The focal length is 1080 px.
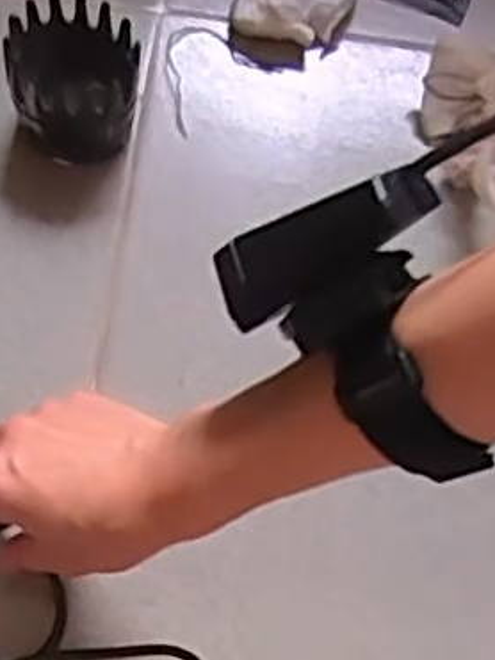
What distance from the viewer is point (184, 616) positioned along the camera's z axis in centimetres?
49.4

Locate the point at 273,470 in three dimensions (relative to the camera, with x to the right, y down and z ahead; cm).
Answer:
(0.9, 4.9, 36.9)

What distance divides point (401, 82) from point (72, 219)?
0.641 feet

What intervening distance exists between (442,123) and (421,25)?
0.07 meters

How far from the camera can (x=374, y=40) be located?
62.0 centimetres

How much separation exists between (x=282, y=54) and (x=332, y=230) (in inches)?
11.75

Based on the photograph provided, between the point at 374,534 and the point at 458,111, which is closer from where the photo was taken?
the point at 374,534

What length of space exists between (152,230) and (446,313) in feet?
0.88

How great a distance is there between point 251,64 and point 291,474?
0.30 m

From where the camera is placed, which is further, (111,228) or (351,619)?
(111,228)

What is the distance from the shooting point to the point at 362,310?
0.33 m

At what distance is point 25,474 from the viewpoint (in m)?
0.40

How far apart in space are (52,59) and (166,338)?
15.0 centimetres

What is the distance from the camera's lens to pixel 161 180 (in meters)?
0.57

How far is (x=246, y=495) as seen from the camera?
377 millimetres

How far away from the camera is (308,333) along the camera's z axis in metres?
0.35

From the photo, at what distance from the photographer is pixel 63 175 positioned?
57.0 centimetres

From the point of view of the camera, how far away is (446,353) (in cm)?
32.3

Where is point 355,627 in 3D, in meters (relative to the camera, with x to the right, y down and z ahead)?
(0.051, 0.141, 0.502)

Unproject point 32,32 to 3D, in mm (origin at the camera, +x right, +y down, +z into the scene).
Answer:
(-106, -145, 542)
